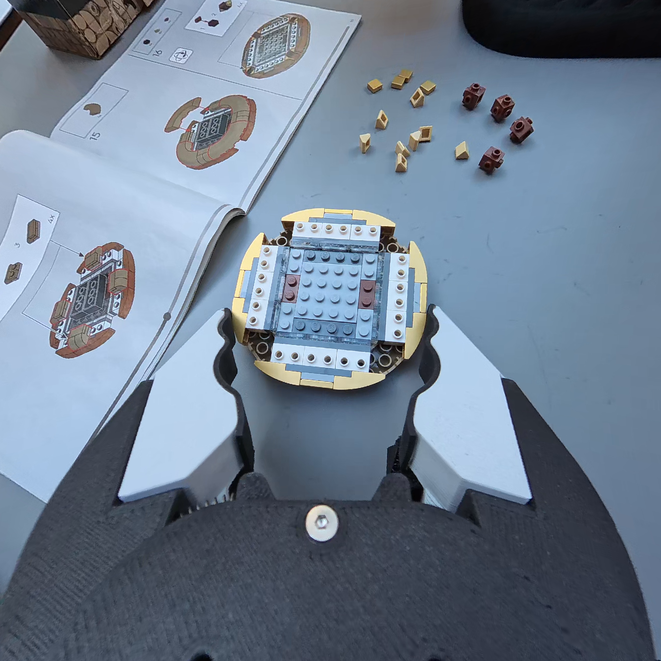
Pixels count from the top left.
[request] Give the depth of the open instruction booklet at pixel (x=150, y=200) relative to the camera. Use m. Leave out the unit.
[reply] 0.174
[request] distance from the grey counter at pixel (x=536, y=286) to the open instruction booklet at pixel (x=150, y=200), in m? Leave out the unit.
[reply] 0.235
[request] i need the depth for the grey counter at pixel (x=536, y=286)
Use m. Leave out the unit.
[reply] 0.154
